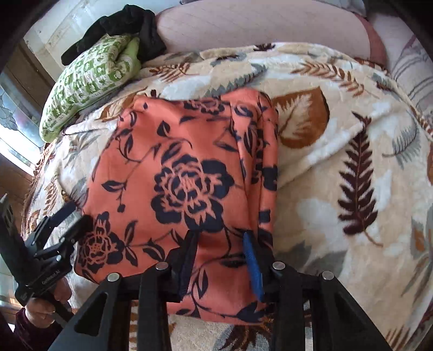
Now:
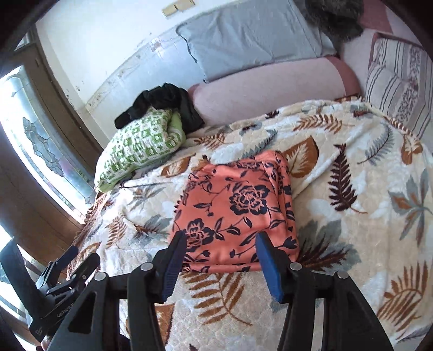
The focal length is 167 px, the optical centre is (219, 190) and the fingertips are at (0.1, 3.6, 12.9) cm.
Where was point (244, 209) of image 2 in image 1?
[174, 212]
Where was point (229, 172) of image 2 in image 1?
[166, 112]
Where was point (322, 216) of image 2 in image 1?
[322, 238]
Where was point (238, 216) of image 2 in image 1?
[161, 226]
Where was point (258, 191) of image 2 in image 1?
[209, 177]
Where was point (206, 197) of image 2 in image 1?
[121, 169]
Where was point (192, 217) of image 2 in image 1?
[99, 206]
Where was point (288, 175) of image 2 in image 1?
[276, 140]
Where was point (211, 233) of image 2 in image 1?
[120, 246]
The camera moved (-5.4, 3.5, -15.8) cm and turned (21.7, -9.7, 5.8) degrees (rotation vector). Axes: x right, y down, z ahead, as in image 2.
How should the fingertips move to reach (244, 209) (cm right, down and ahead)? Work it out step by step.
Match in image 1: (174, 212)
Lens distortion: small
Corrected for the turn = (174, 212) rotated by (-21.7, 9.7, -5.8) degrees = (206, 285)
Shift in y = 285 - 209 = 76 px
Pixels from centre = 285 - 190 = 95 px
Depth = (focal length × move down - pixels from centre × move ahead) / shift = (167 × 3.5 - 95 × (-15.8)) / 76 = (584.5 - (-1501)) / 76 = 2085.5 / 76 = 27.4 cm
Right of the camera ≈ 4.2 cm
Down from the camera ≈ 3.3 cm
Offset = (right, down, depth) - fingertips = (4.2, 3.3, 27.4) - (0.1, 3.6, 12.9) = (4.1, -0.3, 14.5) cm
Between the fingers? no
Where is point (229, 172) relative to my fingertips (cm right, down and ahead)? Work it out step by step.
Match in image 1: (166, 112)
Lens distortion: too large to triangulate
Estimated depth ≈ 38.1 cm
Right of the camera = (x - centre x) × depth / focal length = (229 - 219) × 38.1 / 167 = 2.3 cm
Down from the camera = (y - centre y) × depth / focal length = (172 - 190) × 38.1 / 167 = -4.1 cm
Offset = (right, down, depth) - fingertips = (2.3, -4.1, 38.1) - (0.1, 3.6, 12.9) = (2.2, -7.7, 25.2) cm
Between the fingers? no
